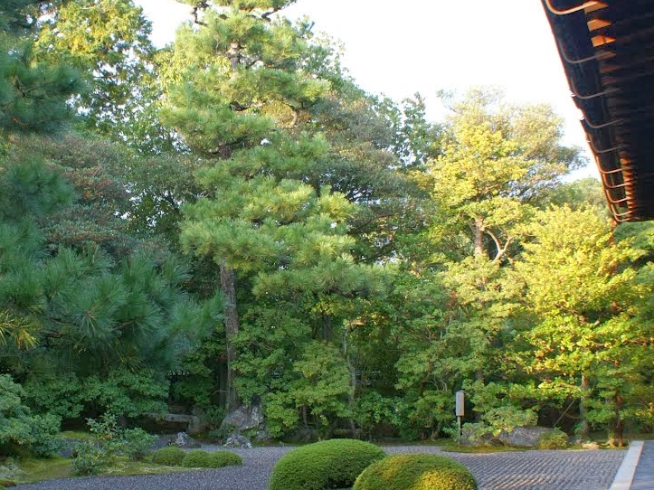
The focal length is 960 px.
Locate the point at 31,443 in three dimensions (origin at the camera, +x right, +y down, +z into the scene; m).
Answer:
(-4.60, 3.09, 14.50)

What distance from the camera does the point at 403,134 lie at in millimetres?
28093

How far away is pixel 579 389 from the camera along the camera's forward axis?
1958cm

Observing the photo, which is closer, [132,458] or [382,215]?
[132,458]

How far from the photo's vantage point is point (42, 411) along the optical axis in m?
19.8

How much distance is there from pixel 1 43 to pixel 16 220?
143 cm

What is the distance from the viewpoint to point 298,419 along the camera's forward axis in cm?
2239

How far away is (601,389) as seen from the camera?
64.0ft

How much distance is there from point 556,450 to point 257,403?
7531 millimetres

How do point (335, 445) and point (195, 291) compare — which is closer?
point (335, 445)

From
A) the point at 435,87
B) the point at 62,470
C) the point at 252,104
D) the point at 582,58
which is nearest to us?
the point at 582,58

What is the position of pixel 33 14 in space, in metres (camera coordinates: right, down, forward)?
(-2.50, -1.96, 8.05)

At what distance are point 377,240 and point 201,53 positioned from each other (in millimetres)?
6743

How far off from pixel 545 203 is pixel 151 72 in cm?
1248

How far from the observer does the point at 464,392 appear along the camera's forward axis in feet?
69.2

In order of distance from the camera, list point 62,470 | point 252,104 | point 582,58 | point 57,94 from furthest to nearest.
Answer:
point 252,104
point 62,470
point 57,94
point 582,58

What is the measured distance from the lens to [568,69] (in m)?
5.51

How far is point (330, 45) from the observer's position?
3018cm

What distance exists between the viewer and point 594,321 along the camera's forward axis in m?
20.3

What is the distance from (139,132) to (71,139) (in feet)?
17.0

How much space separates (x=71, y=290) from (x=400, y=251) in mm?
19088

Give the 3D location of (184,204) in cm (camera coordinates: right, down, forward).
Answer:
(-321, -90, 2131)

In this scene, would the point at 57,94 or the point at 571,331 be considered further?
the point at 571,331
